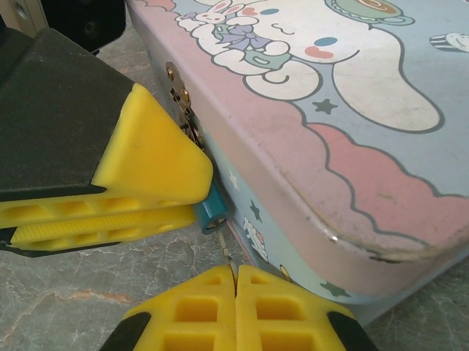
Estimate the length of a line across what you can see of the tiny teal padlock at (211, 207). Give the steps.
Physical size ≈ 1.1 cm
Endpoints: (196, 214), (224, 201)
Size in pixels = √((224 - 196)² + (214 - 201)²) = 31 px
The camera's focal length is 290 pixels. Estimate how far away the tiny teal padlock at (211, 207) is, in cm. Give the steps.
Depth = focal length · physical size / size in pixels = 290 · 1.1 / 31 = 10.3 cm
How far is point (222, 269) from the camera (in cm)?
8.7
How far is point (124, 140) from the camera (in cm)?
7.7
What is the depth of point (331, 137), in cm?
6.0
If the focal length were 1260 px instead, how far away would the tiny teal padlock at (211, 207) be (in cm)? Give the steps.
Depth = focal length · physical size / size in pixels = 1260 · 1.1 / 31 = 44.7 cm
